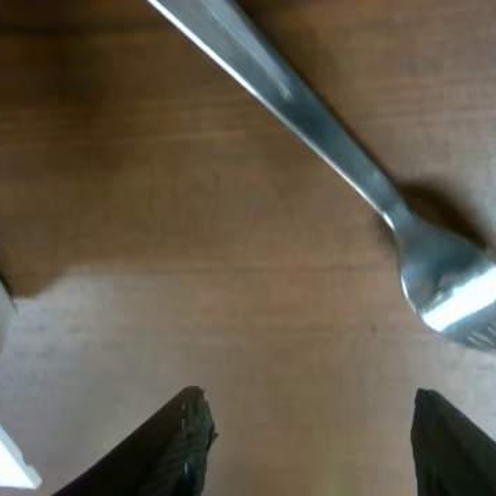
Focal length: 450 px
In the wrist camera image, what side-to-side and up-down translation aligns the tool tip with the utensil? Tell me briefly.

Getting the TCP in line with the utensil takes 4.8 cm right and 0.2 cm up.

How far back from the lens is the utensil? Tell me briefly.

The z-distance from the camera to the utensil is 13.2 cm.

